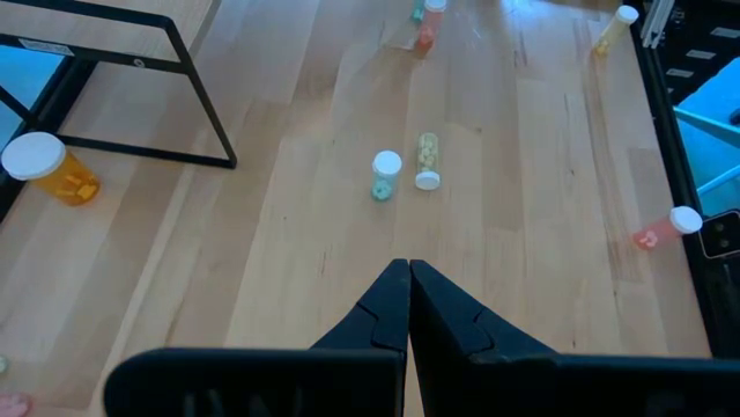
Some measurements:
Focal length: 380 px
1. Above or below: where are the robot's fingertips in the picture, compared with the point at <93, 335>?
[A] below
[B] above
[B] above
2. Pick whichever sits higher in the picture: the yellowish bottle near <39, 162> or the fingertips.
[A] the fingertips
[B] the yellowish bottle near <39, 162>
[B] the yellowish bottle near <39, 162>
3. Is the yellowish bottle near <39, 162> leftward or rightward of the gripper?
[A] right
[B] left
[B] left
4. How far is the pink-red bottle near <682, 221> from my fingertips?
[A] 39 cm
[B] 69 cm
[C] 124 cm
[A] 39 cm
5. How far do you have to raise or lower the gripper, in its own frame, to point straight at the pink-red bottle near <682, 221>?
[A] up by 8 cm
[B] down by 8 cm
[B] down by 8 cm
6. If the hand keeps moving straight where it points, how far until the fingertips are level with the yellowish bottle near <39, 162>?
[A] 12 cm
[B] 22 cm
[B] 22 cm
